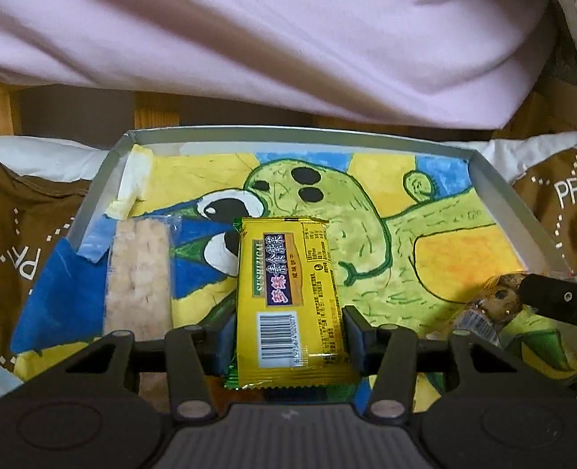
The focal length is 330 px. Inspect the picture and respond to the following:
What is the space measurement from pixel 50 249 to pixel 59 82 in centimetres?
15.0

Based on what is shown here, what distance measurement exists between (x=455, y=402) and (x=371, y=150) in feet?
0.913

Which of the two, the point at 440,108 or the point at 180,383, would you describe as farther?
the point at 440,108

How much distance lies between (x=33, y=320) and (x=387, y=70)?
0.350 metres

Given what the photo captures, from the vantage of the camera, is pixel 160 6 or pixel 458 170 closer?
pixel 160 6

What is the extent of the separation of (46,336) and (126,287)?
53mm

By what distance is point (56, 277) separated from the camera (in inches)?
5.81

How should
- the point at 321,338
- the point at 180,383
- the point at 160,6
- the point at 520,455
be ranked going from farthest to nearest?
the point at 160,6 → the point at 321,338 → the point at 180,383 → the point at 520,455

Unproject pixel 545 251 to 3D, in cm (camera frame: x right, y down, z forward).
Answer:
(21.6, 1.4, 21.6)

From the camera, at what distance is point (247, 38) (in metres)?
0.230

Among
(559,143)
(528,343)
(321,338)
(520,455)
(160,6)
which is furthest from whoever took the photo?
(559,143)

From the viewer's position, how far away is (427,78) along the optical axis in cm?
30.7

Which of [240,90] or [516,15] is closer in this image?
[240,90]

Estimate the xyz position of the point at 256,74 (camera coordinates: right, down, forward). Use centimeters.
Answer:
(-2.8, -13.9, 26.1)

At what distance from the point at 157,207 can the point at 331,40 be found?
0.212 m

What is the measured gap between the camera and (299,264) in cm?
16.5

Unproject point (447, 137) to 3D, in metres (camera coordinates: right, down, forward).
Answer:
(0.186, -0.113, 0.343)

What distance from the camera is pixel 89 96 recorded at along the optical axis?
0.880 feet

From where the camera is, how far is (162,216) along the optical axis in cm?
23.1

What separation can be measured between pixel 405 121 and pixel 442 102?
0.058m

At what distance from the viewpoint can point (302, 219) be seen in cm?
18.8

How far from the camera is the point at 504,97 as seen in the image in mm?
345

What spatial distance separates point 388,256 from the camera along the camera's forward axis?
230 millimetres
